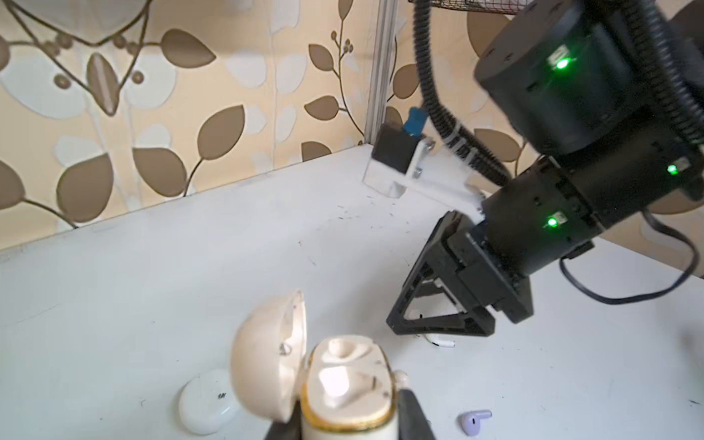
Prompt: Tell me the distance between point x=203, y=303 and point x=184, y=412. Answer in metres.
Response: 0.122

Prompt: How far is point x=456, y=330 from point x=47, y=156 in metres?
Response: 0.542

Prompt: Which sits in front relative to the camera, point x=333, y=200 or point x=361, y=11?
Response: point x=333, y=200

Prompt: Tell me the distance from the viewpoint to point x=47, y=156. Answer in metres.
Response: 0.441

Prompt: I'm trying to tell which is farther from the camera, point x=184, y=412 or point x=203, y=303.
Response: point x=203, y=303

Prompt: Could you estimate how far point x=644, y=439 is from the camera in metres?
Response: 0.292

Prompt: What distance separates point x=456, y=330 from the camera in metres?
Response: 0.260

